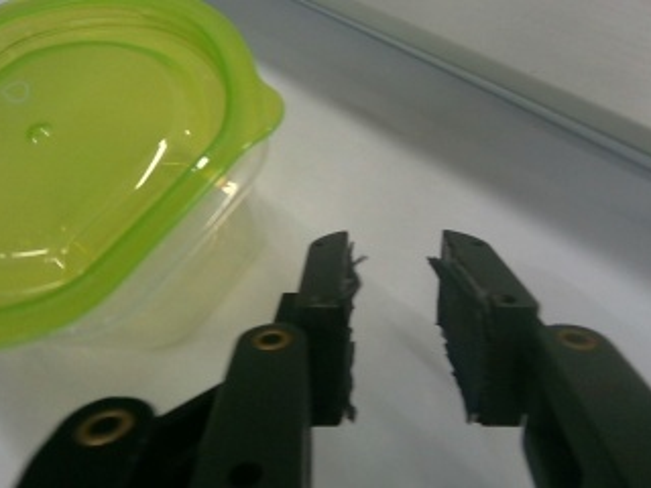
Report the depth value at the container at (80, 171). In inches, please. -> 6.5 inches
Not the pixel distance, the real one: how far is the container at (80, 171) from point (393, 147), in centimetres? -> 11.4 centimetres
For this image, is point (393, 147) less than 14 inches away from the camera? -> yes
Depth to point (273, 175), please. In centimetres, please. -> 16.9 centimetres
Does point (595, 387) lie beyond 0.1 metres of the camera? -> no
